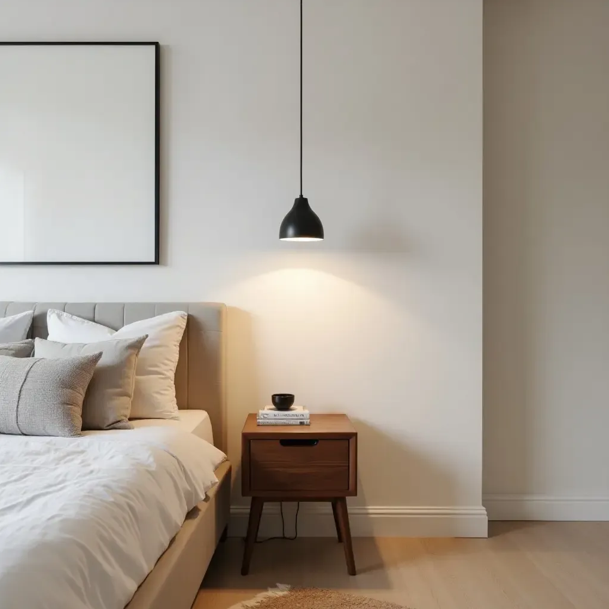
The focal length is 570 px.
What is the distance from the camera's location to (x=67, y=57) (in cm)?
274

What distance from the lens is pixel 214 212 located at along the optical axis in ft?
9.05

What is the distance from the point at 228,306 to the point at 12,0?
1.80 meters

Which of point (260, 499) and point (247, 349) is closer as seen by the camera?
point (260, 499)

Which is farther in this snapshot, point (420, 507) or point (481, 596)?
point (420, 507)

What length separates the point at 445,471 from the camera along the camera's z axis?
275 centimetres

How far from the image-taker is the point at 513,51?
9.76 ft

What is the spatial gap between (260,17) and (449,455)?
229cm

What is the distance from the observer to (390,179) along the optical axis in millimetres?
2761

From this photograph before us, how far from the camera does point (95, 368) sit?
216 centimetres

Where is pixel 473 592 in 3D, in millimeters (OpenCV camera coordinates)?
(634, 1080, 2149)

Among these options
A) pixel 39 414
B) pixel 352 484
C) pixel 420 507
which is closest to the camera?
pixel 39 414

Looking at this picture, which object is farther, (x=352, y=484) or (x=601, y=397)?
(x=601, y=397)

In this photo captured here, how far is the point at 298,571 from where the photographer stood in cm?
234

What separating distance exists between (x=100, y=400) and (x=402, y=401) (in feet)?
4.53

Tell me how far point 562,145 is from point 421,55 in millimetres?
892

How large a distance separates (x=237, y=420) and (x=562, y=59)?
2.48 metres

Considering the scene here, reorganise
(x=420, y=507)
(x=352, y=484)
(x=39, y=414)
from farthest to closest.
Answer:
(x=420, y=507) > (x=352, y=484) > (x=39, y=414)

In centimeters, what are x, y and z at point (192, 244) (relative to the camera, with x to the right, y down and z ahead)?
(-54, -29, 277)

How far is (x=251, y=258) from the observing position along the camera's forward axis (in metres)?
2.76

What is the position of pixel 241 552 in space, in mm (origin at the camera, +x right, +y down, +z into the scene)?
(-279, 1095, 2533)

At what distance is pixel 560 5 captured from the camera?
2.97 m

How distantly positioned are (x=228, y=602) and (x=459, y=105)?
7.78 feet
